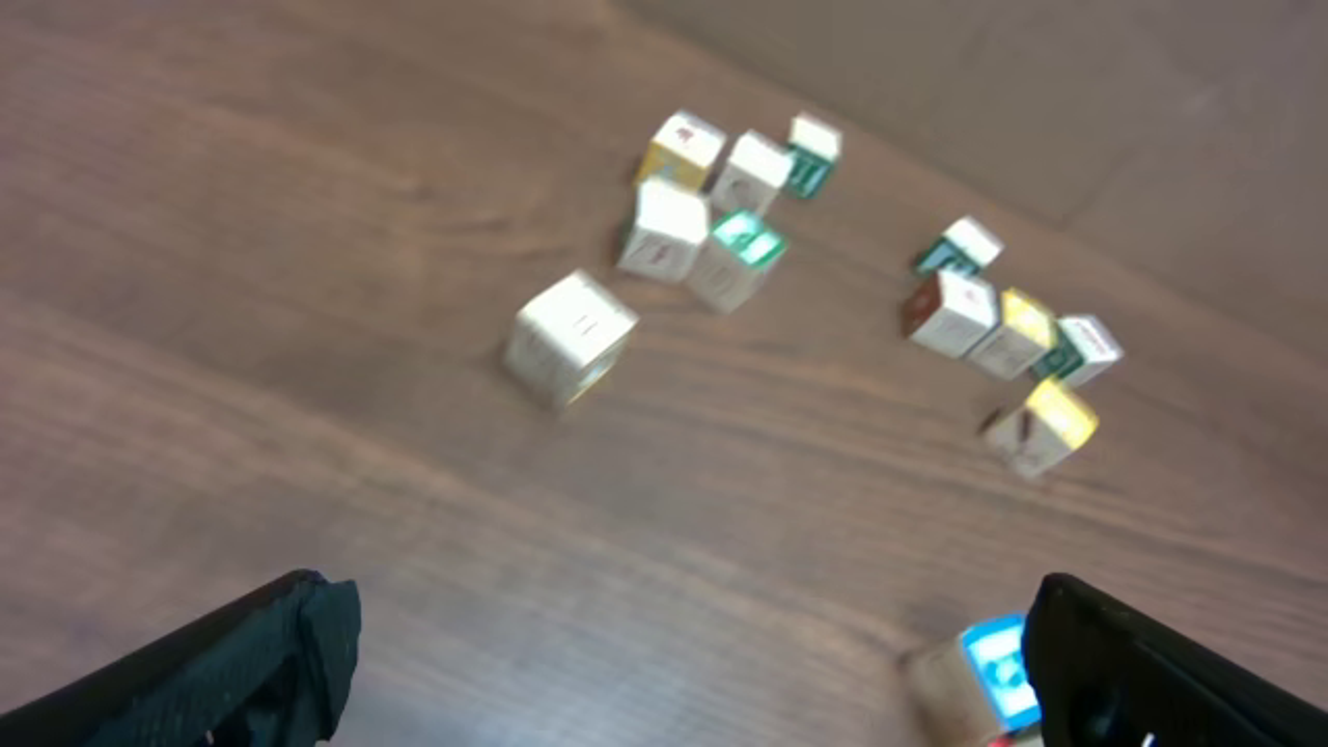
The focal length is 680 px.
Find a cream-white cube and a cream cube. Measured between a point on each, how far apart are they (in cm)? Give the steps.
Cream-white cube: at (573, 322), depth: about 23.3 cm
Cream cube: at (951, 314), depth: about 33.9 cm
Difference in the image plane: about 17.6 cm
Depth difference = 33.9 - 23.3 = 10.6 cm
Straight-line distance = sqrt(difference in the image plane^2 + depth difference^2) = sqrt(17.6^2 + 10.6^2) = 20.5 cm
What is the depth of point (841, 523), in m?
0.265
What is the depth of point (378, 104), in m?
0.311
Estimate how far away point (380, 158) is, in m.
0.290
